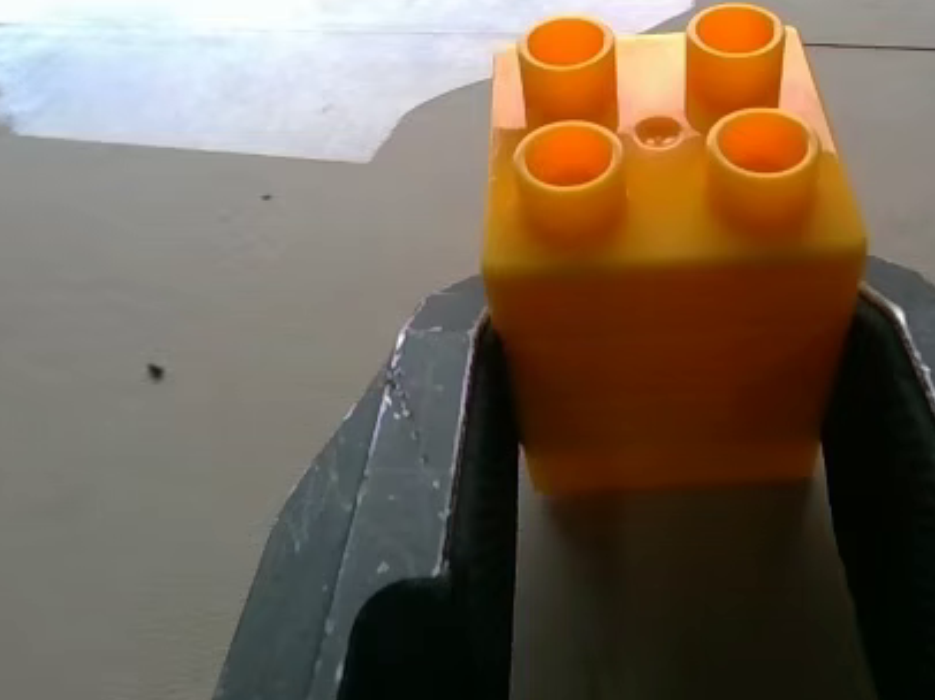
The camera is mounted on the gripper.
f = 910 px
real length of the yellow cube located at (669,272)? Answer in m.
0.049 m

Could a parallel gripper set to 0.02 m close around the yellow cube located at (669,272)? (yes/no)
no

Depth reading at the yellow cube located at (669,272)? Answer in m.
0.074 m

